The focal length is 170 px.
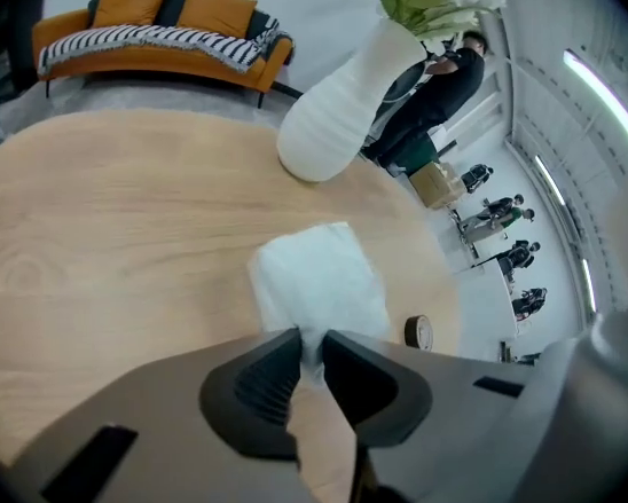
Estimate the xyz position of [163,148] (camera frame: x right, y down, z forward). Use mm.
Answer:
(-157, -106, 127)

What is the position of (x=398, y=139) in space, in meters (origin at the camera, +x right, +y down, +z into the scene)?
(0.818, -1.081, 1.387)

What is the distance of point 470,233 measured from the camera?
10.233ft

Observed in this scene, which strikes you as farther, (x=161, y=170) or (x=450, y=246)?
(x=450, y=246)

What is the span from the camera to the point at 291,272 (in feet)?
0.399

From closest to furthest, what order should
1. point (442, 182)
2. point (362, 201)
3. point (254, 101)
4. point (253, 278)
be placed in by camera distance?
1. point (253, 278)
2. point (362, 201)
3. point (254, 101)
4. point (442, 182)

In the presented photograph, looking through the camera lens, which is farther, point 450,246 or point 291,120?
point 450,246

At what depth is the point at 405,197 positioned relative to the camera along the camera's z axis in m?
0.431

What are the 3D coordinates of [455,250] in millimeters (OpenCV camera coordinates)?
(2330, -4, 2383)

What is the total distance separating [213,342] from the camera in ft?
0.336

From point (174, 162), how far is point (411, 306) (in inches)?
14.14

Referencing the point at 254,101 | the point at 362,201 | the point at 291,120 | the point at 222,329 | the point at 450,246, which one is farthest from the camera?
the point at 450,246

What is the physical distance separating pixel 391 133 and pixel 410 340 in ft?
5.897

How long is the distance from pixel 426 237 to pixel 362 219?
261mm

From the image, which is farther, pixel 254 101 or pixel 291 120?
pixel 254 101

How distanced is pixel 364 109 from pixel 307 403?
0.288 metres

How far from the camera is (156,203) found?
0.111 m

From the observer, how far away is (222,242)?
13.4 centimetres

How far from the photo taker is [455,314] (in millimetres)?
338

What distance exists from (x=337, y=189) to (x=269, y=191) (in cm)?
11.7

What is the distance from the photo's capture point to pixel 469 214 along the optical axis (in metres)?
3.852

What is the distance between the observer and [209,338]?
0.102 m

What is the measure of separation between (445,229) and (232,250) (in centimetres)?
330.6
